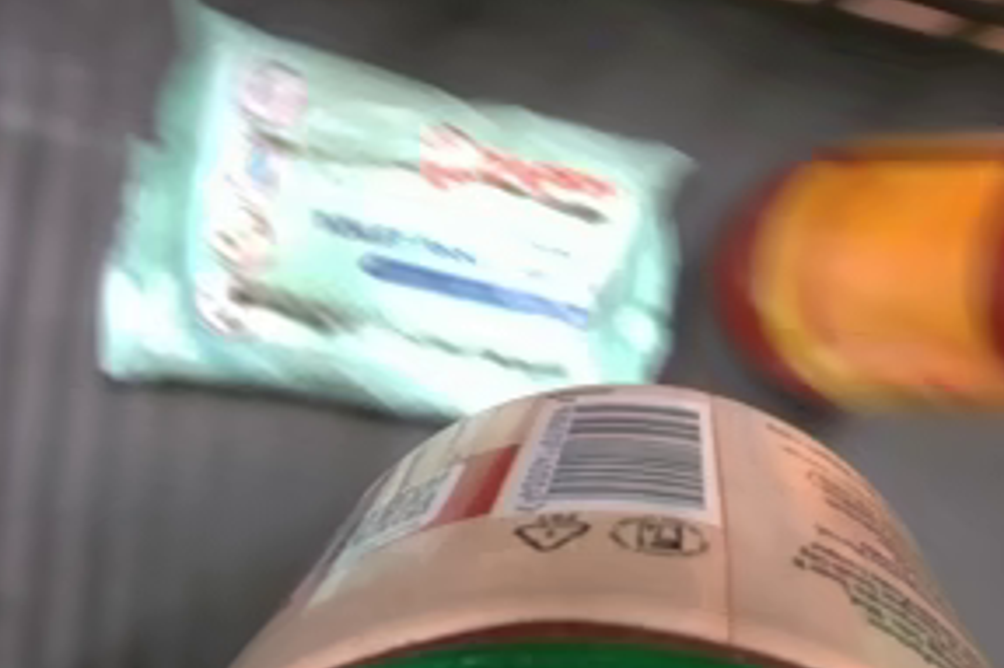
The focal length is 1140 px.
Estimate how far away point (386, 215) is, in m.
0.243
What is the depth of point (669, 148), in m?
0.281
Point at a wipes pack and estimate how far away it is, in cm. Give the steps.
Location: (397, 243)
Opposite edges: (130, 181), (665, 336)
Apparent size = sqrt((665 - 130)^2 + (336 - 181)^2) = 557 px
Real size ≈ 12.2 cm
Distance from the camera = focal length * real size / apparent size = 1140 * 12.2 / 557 = 25.0 cm
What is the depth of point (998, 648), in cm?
32.4
